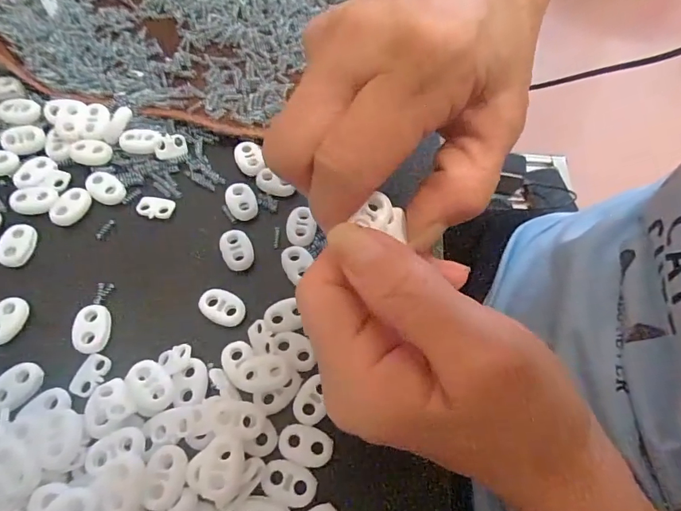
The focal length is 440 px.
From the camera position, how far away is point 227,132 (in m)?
0.255

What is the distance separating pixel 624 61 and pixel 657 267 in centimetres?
26.8

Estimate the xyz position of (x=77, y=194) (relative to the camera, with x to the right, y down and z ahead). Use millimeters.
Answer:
(-140, -32, 233)

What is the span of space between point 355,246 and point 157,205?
14.3 centimetres

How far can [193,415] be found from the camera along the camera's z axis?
0.594 feet

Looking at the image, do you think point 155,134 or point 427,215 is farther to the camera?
point 155,134

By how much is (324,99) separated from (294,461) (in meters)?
0.141

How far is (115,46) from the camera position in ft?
0.938

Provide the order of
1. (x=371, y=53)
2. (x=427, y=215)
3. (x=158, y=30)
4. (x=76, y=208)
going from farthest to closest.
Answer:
(x=158, y=30)
(x=76, y=208)
(x=427, y=215)
(x=371, y=53)

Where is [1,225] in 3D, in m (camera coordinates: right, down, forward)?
(-0.175, -0.016, 0.226)

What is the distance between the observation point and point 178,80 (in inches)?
10.86

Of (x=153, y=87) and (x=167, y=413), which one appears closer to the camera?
(x=167, y=413)

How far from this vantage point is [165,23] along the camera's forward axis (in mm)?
299

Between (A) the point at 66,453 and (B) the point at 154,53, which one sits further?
(B) the point at 154,53

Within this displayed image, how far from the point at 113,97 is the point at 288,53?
0.366 ft

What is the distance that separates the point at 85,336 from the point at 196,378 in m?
0.056

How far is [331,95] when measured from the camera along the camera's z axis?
14.0 cm

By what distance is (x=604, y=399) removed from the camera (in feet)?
0.774

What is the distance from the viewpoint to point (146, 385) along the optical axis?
18.2 centimetres

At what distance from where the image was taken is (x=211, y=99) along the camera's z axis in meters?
0.267

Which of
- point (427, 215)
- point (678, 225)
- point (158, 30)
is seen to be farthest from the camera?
point (158, 30)

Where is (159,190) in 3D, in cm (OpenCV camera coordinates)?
(-10.0, -3.6, 24.2)

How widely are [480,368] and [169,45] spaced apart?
283mm
